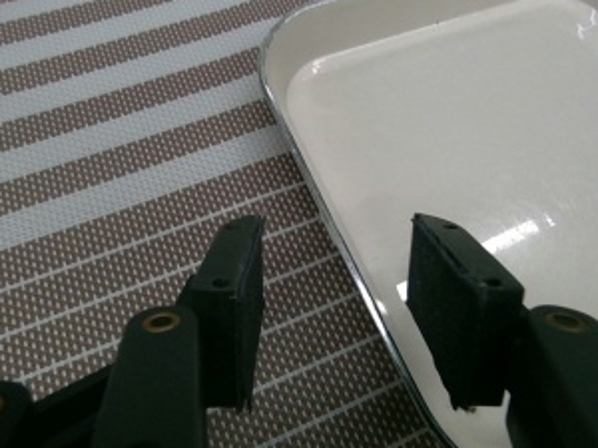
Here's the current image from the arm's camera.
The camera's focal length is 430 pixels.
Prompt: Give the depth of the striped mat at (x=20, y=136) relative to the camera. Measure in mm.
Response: 138

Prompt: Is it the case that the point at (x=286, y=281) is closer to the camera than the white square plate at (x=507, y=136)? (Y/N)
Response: Y

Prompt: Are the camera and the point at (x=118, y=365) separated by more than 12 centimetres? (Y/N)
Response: N

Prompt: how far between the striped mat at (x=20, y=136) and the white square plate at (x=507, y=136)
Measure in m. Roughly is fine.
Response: 0.16

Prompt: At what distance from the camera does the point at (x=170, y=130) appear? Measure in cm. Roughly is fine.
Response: 14

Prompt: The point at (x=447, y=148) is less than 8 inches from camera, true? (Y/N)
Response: Y

